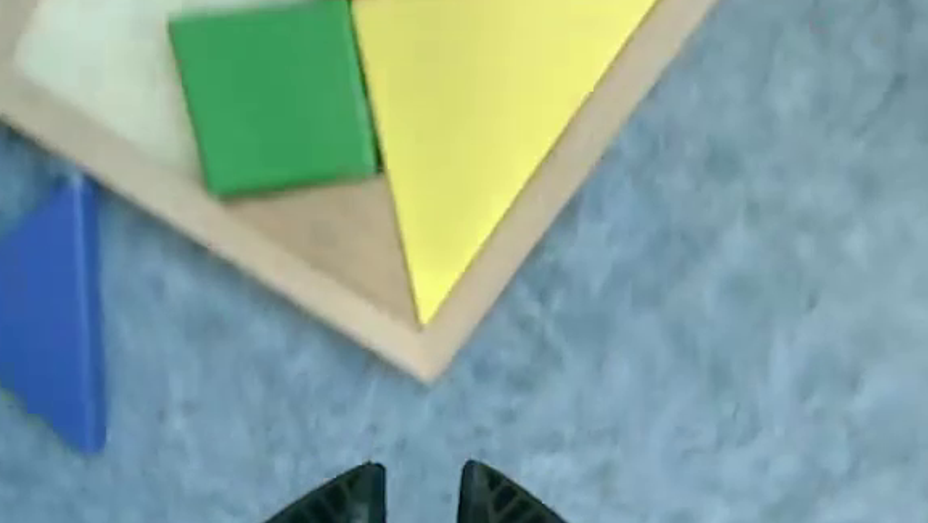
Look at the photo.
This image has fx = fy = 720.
Pushing the green square leftward: does that bring it nearer the image centre?
No.
Turning the picture a quarter turn clockwise, is the yellow triangle then above or below the green square?
Below.
After turning this image 90 degrees to the left, is the square wooden tray at pixel (322, 245) in the top or bottom half?
Bottom.
